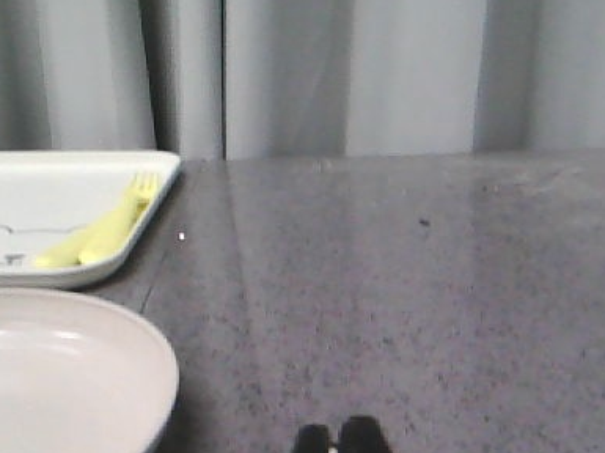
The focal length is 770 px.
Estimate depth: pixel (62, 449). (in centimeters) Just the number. 28.6
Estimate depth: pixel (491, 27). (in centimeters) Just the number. 68.4
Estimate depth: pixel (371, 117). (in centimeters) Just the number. 71.8
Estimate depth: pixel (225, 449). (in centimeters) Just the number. 28.9
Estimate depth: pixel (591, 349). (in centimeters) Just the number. 35.2
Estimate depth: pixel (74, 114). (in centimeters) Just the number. 70.8
